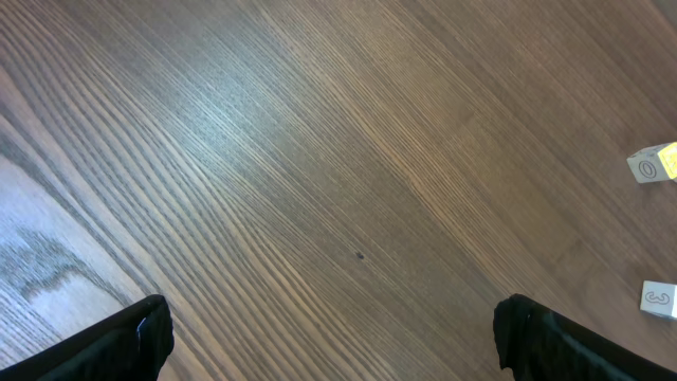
Which one's further back, the spot at (275, 342) or the spot at (579, 165)?

spot at (579, 165)

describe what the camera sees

A brown wood-grain surface with two small marked blocks at the right edge and two black gripper fingers at the bottom.

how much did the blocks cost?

Can't tell from the photo.

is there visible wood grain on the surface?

Yes, grain lines run across it.

Can you tell how far the table located at (316, 159) is from the camera in cm? Leave out the unit.

29.5

